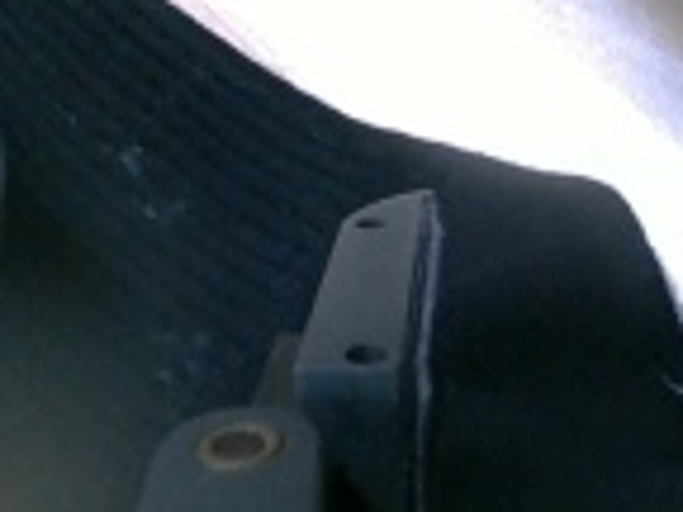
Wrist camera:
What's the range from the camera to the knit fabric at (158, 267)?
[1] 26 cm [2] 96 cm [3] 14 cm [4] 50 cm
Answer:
3
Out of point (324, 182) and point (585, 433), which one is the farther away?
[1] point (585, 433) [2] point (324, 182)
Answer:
2
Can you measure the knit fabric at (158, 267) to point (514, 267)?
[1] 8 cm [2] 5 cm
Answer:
2
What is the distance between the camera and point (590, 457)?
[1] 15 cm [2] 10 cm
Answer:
2
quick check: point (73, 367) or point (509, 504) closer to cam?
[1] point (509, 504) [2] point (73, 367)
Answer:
1
